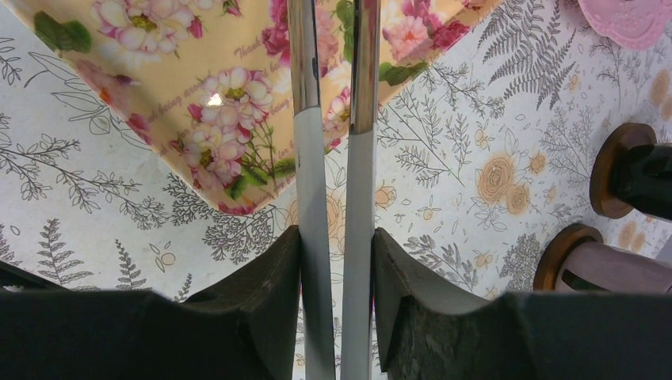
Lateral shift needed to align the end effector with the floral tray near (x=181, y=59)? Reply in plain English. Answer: Measured sideways from the fingers, the position of the floral tray near (x=181, y=59) is 0.078 metres left.
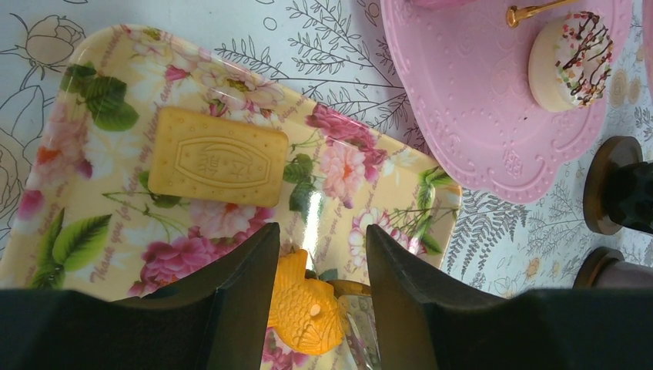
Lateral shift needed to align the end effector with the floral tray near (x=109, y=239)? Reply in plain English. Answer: Measured sideways from the fingers, the position of the floral tray near (x=109, y=239) is 0.086 metres left.
